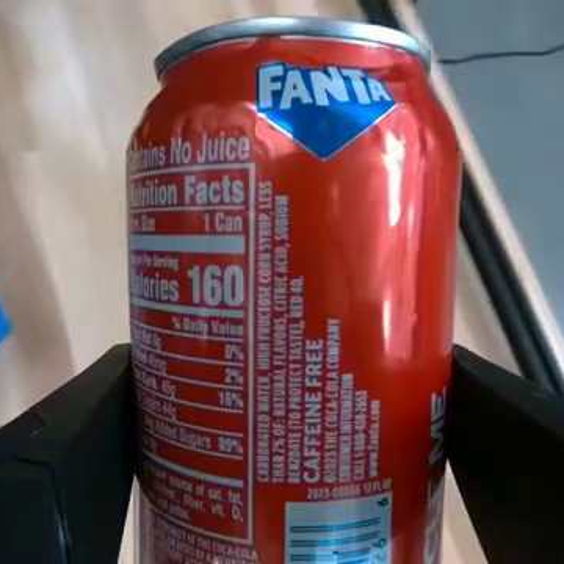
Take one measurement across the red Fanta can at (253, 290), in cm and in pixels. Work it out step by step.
Real size ~ 5.5 cm
Edges: (130, 290), (453, 290)
Size in the image = 453 - 130 = 323 px
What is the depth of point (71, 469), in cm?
6.4
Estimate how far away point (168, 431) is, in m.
0.082
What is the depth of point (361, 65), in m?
0.079
